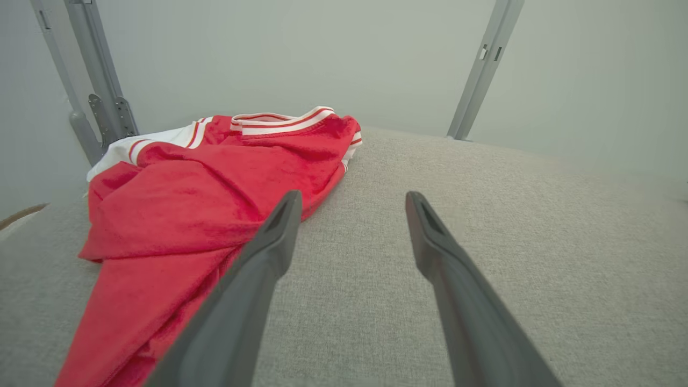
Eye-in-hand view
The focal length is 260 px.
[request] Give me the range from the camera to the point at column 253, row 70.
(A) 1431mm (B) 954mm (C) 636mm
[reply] C
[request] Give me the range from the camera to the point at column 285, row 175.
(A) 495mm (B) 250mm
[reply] B
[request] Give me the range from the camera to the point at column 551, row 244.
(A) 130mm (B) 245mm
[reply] B
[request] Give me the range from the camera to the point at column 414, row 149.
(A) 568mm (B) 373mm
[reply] B
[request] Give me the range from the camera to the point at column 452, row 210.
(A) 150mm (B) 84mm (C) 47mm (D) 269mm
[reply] D
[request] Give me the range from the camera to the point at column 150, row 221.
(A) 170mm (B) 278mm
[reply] A
